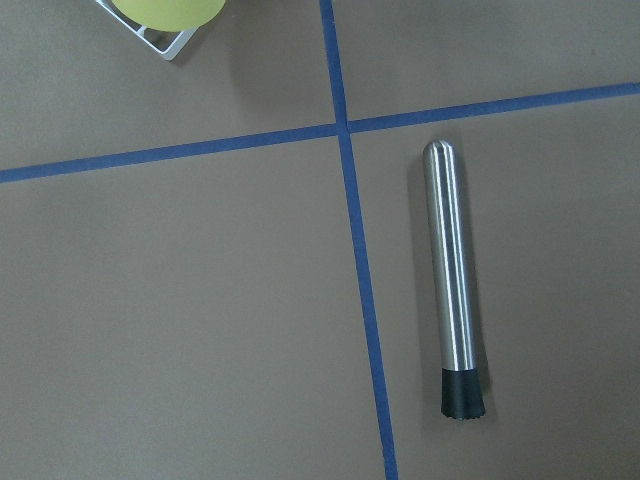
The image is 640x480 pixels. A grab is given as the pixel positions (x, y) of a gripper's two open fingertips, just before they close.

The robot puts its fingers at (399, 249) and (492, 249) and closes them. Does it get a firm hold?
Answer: Yes

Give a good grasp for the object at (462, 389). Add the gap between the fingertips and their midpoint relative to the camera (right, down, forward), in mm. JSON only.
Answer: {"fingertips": [[418, 278], [478, 274]], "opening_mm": 47, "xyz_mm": [100, 26, 365]}

